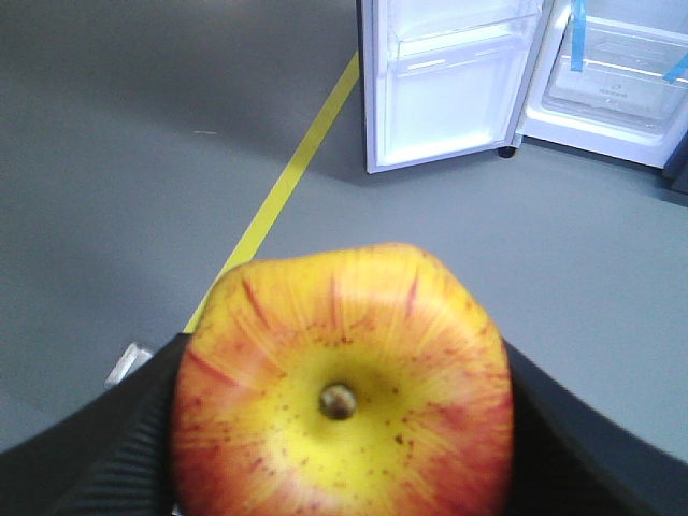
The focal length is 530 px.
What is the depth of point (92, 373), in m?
1.18
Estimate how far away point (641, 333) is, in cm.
114.1
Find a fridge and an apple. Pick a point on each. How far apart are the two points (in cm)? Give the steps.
Fridge: at (464, 75), depth ≈ 114.9 cm
Apple: at (342, 389), depth ≈ 10.0 cm
Offset in the image plane ≈ 46.6 cm
Depth offset = 114.9 - 10.0 = 104.9 cm
Straight-line distance = √(offset in the image plane² + depth offset²) = √(46.6² + 104.9²) = 114.8 cm
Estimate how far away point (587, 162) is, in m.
1.40
